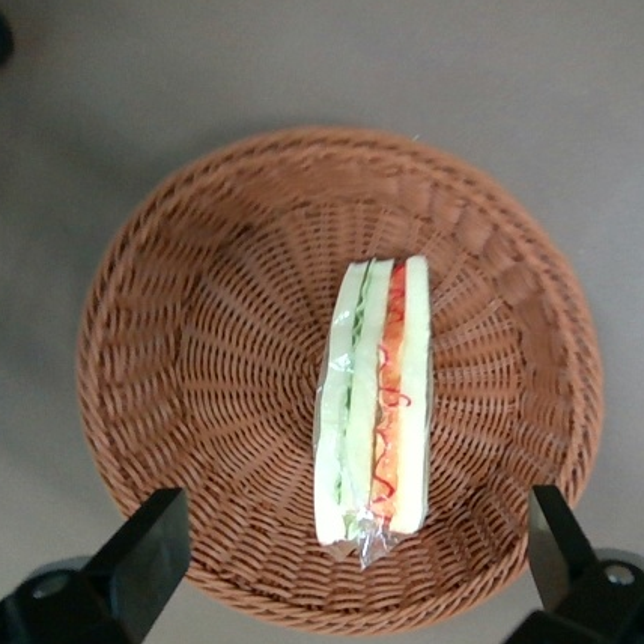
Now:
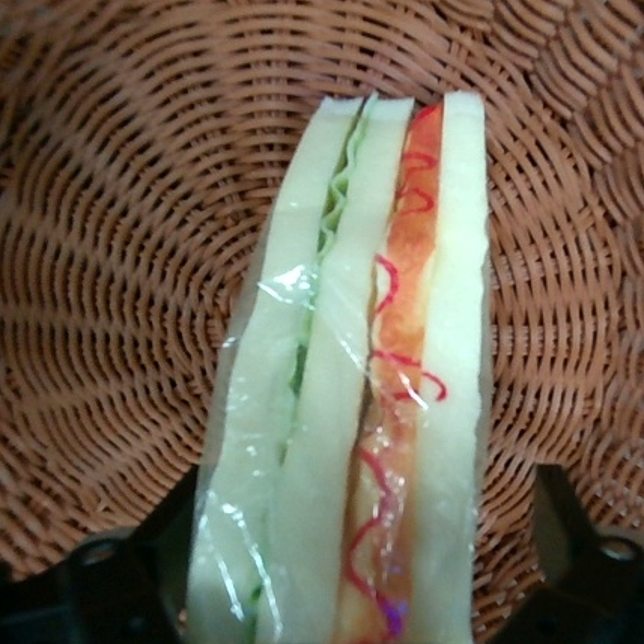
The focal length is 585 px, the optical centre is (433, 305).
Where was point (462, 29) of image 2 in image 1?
[415, 217]
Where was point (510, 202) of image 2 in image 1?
[450, 302]
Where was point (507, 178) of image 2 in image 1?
[447, 290]
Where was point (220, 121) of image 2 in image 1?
[297, 277]
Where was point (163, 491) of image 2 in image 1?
[280, 478]
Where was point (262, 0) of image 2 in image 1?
[313, 214]
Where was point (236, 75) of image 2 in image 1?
[303, 253]
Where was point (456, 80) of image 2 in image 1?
[415, 243]
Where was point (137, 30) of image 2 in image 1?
[250, 236]
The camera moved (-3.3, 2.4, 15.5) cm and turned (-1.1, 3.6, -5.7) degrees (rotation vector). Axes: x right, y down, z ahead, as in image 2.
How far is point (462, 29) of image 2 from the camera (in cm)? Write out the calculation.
Match in image 1: (415, 217)
Lens distortion: small
With the camera's turn undone = (415, 217) rotated by (1.1, -3.6, 5.7) degrees = (388, 202)
Parallax in y = 202 - 29 = 173 px
Pixels from centre = 202 - 305 = -103 px
Depth = (focal length · move down - pixels from centre · move ahead) / parallax = (585 · 2.4 - (-103) · 15.5) / 173 = (1404 - (-1596.5)) / 173 = 3000.5 / 173 = 17.3 cm
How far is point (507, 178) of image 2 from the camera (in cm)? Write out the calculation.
Match in image 1: (447, 290)
Lens distortion: small
With the camera's turn undone = (447, 290) rotated by (1.1, -3.6, 5.7) degrees = (412, 278)
Parallax in y = 278 - 178 = 100 px
Pixels from centre = 278 - 305 = -27 px
Depth = (focal length · move down - pixels from centre · move ahead) / parallax = (585 · 2.4 - (-27) · 15.5) / 100 = (1404 - (-418.5)) / 100 = 1822.5 / 100 = 18.2 cm
